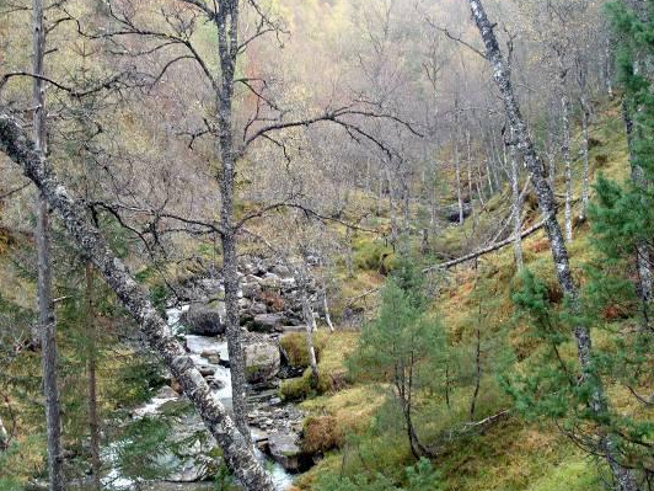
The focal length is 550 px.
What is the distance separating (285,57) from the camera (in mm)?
49477

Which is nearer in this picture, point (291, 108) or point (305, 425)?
point (291, 108)

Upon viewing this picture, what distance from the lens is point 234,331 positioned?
618 centimetres

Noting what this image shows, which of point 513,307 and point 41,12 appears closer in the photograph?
point 41,12

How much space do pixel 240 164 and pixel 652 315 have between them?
22251 millimetres

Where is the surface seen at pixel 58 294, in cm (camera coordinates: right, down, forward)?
(-389, 71, 793)

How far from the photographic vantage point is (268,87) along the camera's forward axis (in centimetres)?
664

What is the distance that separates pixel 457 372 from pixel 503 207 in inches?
786

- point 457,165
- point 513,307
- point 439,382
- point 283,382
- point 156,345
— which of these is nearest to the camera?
point 156,345

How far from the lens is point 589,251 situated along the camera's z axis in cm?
1402

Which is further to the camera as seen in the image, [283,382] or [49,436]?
[283,382]

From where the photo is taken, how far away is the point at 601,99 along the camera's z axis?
34967 millimetres

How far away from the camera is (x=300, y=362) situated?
21007mm

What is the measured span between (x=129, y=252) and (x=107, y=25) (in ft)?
10.3

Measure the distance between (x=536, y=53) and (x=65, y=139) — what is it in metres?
33.0

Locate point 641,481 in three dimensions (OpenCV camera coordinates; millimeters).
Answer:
(3270, 2458, 5810)

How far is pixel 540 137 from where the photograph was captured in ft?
75.6

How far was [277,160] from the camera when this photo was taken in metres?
24.9

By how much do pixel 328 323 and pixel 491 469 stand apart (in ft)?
45.9

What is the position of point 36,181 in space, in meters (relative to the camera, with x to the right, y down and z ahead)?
(-2.34, -0.51, 4.40)

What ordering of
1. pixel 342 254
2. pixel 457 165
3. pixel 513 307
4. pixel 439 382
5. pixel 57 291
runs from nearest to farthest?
1. pixel 57 291
2. pixel 439 382
3. pixel 513 307
4. pixel 342 254
5. pixel 457 165

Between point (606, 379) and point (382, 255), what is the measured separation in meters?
22.0

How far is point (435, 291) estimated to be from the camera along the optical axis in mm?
14937
